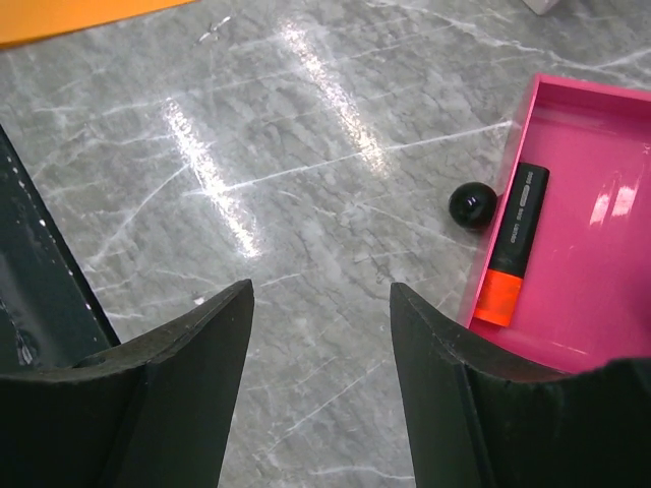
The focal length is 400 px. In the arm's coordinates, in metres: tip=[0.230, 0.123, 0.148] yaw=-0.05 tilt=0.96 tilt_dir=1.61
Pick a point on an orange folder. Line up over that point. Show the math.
Orange folder: at (27, 20)
Going straight down, the gripper lands at: (353, 282)
Gap right in the picture ≈ -0.269 m
Gap up in the picture ≈ 0.217 m
Picture right, in the arm's axes = (cos(yaw), sin(yaw)) = (cos(-0.05), sin(-0.05)) = (0.999, -0.050)
Picture up, in the arm's axes = (-sin(yaw), cos(yaw)) = (0.050, 0.999)
Move = gap right * picture right + gap up * picture up = -0.269 * (0.999, -0.050) + 0.217 * (0.050, 0.999) = (-0.258, 0.230) m
Target = tip + move = (0.230, 0.123) + (-0.258, 0.230) = (-0.028, 0.353) m
Distance to move = sqrt((-0.258)^2 + 0.230^2) = 0.346 m
Already lined up (within 0.02 m)? 0.346 >= 0.02, so no
